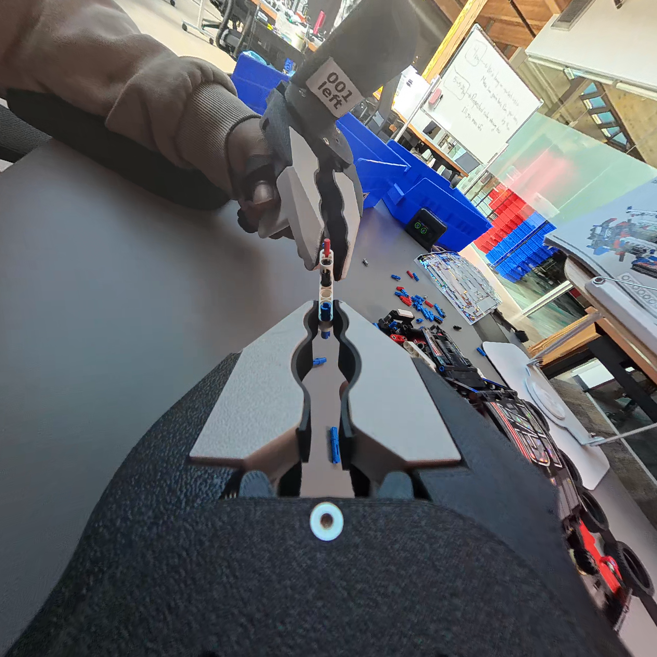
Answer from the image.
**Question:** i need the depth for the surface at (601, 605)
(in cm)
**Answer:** I'd say 17.1 cm.

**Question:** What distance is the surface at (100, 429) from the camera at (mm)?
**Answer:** Roughly 135 mm from the viewpoint.

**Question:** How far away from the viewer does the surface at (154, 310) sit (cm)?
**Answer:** It's about 18.9 cm away.

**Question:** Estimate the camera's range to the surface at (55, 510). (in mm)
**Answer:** Roughly 112 mm from the viewpoint.

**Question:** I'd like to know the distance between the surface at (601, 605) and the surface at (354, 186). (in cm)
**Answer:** Looks like 33.2 cm.

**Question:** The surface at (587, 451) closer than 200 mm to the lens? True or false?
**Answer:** false

